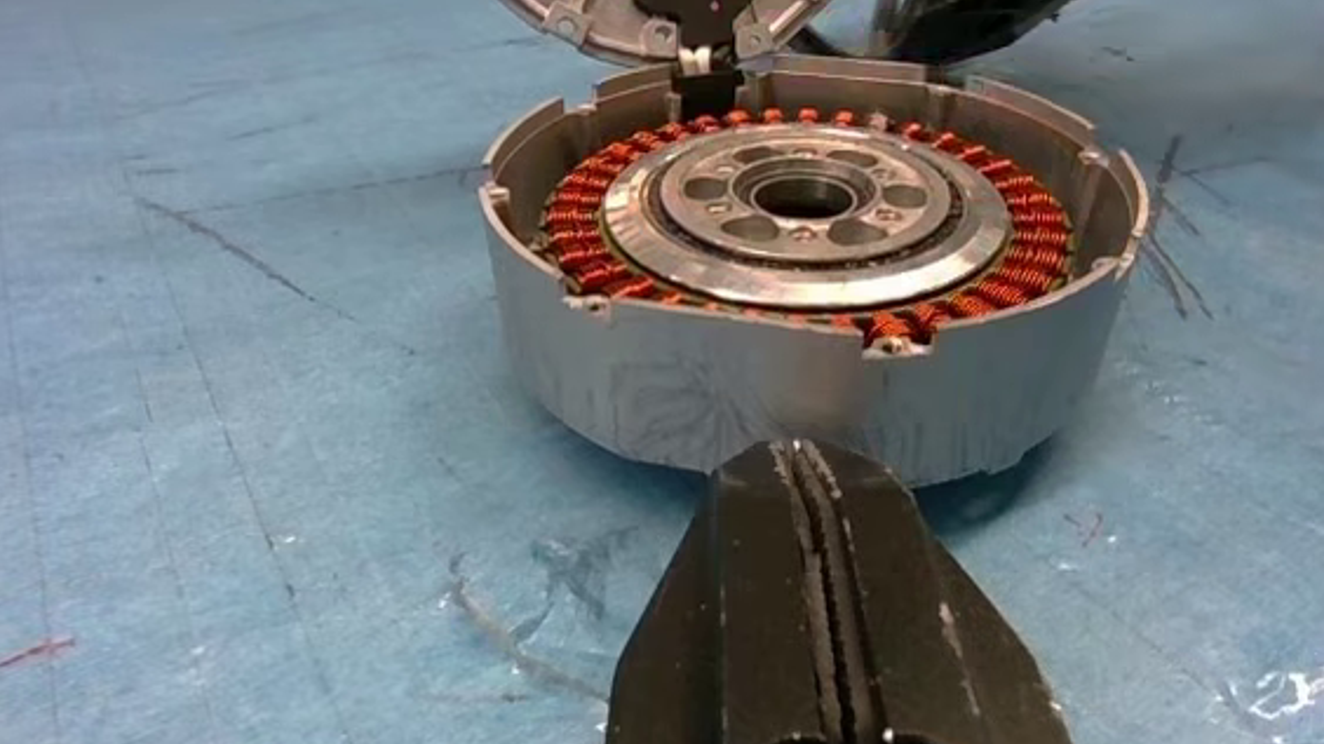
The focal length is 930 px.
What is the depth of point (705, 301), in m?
0.125
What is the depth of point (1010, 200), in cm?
14.4
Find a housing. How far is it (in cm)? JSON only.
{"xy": [808, 268], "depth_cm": 13.0}
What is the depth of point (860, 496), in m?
0.085
